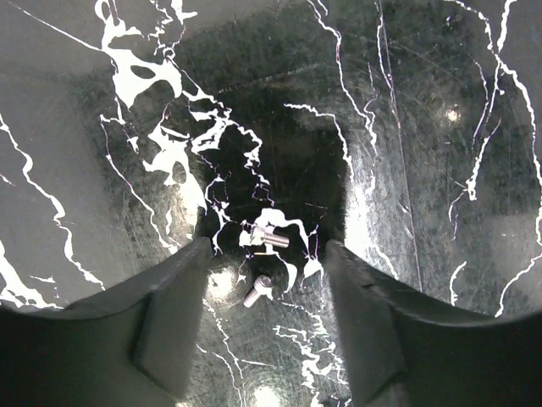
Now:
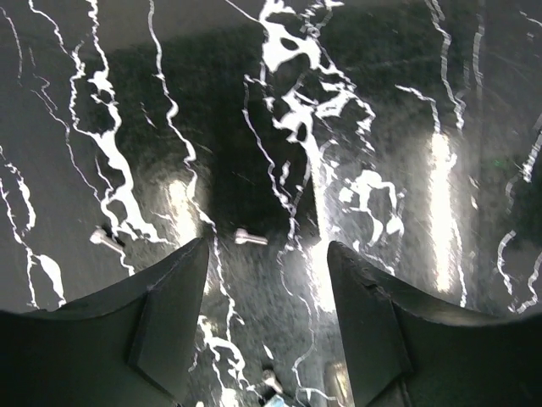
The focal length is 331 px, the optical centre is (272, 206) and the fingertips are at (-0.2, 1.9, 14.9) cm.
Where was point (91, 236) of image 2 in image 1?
out of view
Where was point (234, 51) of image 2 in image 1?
[81, 89]
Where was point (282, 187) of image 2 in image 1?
[169, 237]
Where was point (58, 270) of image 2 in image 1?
out of view
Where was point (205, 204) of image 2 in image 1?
[87, 263]
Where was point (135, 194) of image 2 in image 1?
[9, 259]
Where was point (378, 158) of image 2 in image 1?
[276, 192]
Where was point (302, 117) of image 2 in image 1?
[176, 155]
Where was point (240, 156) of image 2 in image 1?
[115, 207]
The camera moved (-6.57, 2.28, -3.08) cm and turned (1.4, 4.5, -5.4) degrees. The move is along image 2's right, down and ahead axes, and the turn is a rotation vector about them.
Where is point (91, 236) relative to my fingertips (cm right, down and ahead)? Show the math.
Same point in image 1: out of view, so can't triangulate
Estimated depth ~ 17.4 cm
Right of the camera = (x - centre x) * depth / focal length = (91 - 272) * 17.4 / 331 = -9.5 cm
Down from the camera = (y - centre y) * depth / focal length = (236 - 206) * 17.4 / 331 = 1.6 cm
From the fingertips = (right, down, depth) - fingertips = (-9.5, 1.6, 17.4) - (-0.2, 1.9, 14.9) = (-9.3, -0.3, 2.5) cm
Is that point where the fingertips would close? no
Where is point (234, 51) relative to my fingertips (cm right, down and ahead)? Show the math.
Same point in image 1: (81, 89)
Lens distortion: small
Corrected for the turn = (81, 89) rotated by (-1.4, -4.5, 5.4) degrees = (59, 73)
Disparity in x = 59 - 234 = -175 px
Pixels from centre = 59 - 272 = -213 px
Depth = (focal length * move right - pixels from centre * move ahead) / disparity = (331 * (-6.57) - (-213) * (-3.08)) / (-175) = (-2174.67 - 656.04) / (-175) = -2830.71 / (-175) = 16.2 cm
Right of the camera = (x - centre x) * depth / focal length = (234 - 272) * 16.2 / 331 = -1.9 cm
Down from the camera = (y - centre y) * depth / focal length = (51 - 206) * 16.2 / 331 = -7.6 cm
From the fingertips = (right, down, depth) - fingertips = (-1.9, -7.6, 16.2) - (-0.2, 1.9, 14.9) = (-1.7, -9.5, 1.3) cm
Is that point where the fingertips would close? no
